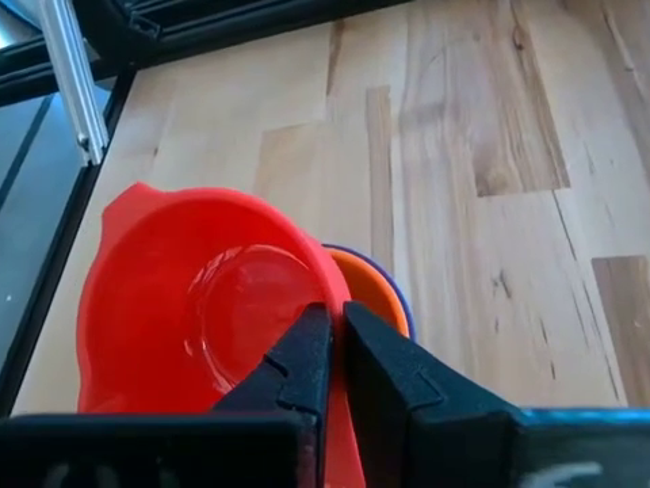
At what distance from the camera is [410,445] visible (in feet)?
0.200

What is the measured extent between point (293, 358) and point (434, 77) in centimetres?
26.2

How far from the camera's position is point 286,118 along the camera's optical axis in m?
0.309

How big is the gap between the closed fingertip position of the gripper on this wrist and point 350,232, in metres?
0.142

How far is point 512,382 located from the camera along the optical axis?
19.0 cm

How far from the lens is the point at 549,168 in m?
0.235

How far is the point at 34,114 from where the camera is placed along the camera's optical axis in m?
2.063

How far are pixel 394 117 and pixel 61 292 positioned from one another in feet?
0.822

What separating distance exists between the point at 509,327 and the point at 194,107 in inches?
10.94

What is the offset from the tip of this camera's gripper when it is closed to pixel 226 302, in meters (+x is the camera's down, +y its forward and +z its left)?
(0.000, 0.029, 0.035)

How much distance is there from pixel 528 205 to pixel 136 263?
190 mm

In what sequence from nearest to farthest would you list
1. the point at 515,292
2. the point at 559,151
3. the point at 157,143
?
the point at 515,292 < the point at 559,151 < the point at 157,143

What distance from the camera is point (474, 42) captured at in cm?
29.5

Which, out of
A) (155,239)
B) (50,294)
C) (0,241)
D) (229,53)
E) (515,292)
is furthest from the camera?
(0,241)

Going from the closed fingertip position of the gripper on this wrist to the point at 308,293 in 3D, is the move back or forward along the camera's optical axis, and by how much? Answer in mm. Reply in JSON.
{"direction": "forward", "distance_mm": 19}

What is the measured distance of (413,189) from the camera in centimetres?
25.2

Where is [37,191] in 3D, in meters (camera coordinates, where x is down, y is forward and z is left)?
(-0.218, 1.745, 1.204)

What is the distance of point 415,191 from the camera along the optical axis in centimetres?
25.0

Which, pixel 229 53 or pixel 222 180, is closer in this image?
pixel 222 180

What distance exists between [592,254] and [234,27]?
313mm

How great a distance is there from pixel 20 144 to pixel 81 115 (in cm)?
207.9

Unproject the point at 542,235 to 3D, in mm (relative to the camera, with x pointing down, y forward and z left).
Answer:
(-4, 219, -105)

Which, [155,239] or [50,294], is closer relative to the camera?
[155,239]

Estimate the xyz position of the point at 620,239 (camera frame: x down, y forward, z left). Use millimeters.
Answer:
(-2, 208, -135)

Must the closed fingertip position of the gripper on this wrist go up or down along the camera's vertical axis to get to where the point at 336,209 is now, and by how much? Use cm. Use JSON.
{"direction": "up", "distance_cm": 3.9}

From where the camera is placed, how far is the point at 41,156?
1.868 meters

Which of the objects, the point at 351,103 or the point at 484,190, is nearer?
the point at 484,190
